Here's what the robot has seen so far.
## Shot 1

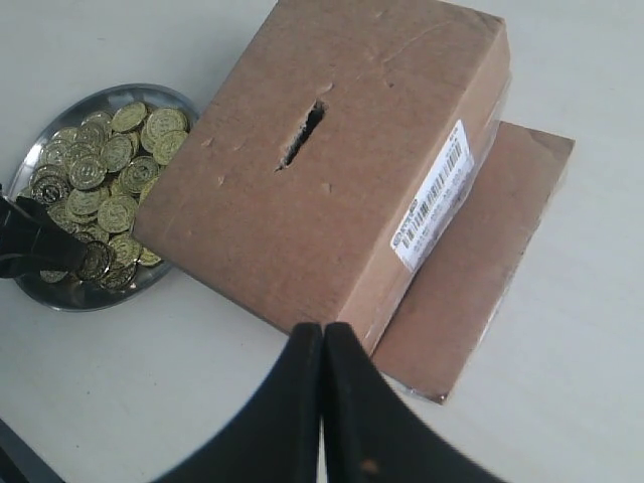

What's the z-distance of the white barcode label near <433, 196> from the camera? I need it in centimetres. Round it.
26

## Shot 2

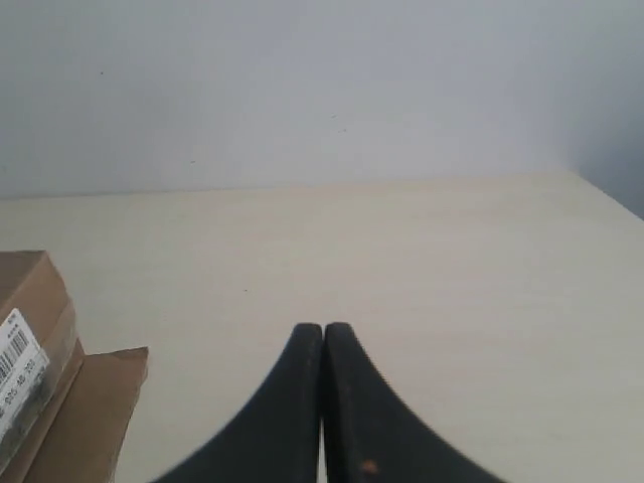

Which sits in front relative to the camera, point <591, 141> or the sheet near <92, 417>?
sheet near <92, 417>

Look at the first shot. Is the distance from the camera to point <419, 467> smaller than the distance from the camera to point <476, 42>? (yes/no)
yes

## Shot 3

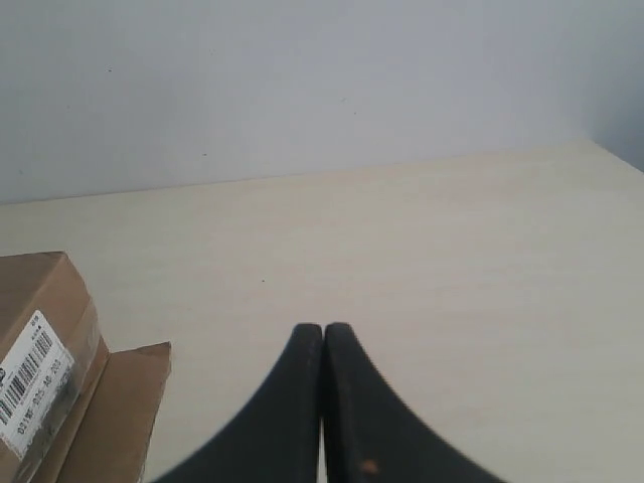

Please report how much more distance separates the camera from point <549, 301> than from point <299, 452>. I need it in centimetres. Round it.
37

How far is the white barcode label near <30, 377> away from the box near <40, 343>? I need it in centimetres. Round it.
2

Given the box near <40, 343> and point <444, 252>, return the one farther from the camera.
point <444, 252>

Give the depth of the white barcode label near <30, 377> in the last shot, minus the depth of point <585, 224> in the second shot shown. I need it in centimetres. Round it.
-31

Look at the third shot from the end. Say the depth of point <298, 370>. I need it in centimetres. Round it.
9

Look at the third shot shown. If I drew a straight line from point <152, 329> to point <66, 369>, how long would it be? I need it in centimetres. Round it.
12

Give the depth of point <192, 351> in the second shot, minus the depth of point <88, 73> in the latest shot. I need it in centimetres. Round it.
-20

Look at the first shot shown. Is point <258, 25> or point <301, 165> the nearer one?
point <301, 165>

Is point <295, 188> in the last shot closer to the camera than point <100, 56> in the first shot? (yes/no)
no

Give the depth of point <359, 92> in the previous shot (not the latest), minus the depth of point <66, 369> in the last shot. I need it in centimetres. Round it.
33

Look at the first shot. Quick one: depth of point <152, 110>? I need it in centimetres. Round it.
44

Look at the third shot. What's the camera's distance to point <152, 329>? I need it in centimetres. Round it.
44

